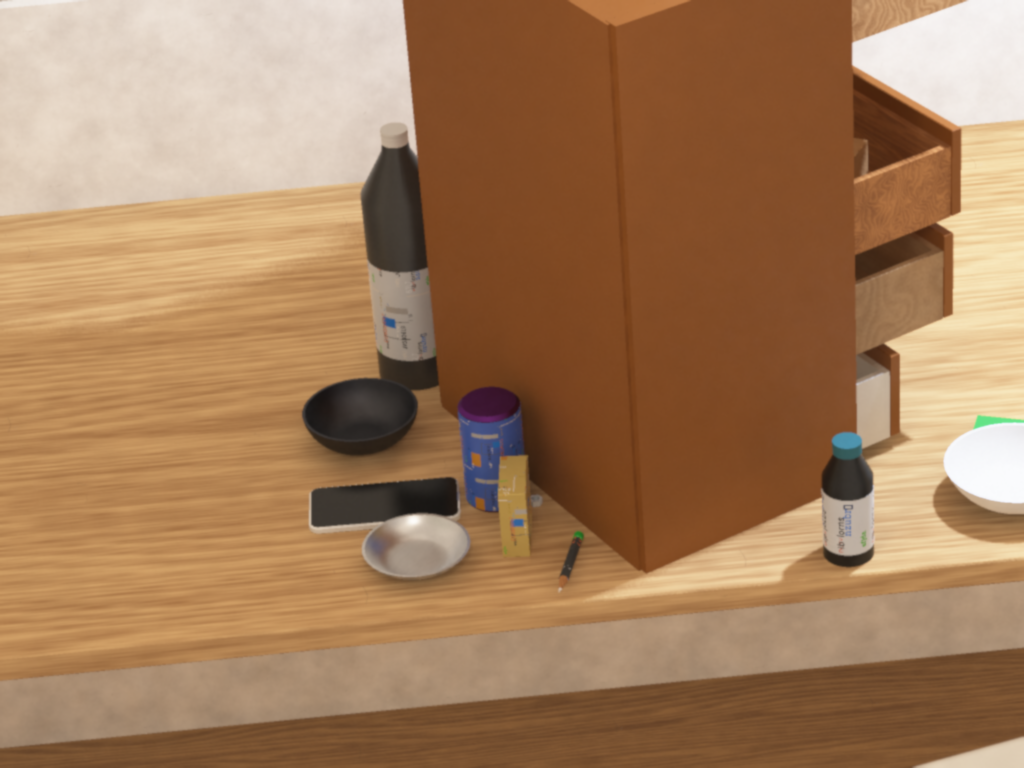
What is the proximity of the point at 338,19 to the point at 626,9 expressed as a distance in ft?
3.235

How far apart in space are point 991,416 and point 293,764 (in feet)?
4.384

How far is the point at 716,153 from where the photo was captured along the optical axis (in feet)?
10.133

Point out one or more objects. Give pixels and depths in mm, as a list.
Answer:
- bottle (399,264): 3524 mm

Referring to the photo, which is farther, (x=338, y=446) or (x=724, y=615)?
(x=724, y=615)

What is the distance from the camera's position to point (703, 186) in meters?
3.098

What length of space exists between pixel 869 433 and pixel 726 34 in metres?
0.575

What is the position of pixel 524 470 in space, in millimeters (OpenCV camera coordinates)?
(13, 90, 3321)

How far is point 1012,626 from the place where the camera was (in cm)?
448.3

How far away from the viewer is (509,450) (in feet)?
11.018

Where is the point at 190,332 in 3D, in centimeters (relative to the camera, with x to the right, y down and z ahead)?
(-37.7, -6.0, 375.3)

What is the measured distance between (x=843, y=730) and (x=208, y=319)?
1.151m

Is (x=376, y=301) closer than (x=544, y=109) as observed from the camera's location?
No

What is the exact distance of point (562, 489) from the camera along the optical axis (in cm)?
338.4

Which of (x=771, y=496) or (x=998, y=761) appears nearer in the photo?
(x=998, y=761)

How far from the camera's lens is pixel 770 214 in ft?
10.376

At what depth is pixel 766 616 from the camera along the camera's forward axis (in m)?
4.443

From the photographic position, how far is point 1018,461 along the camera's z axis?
11.141 ft
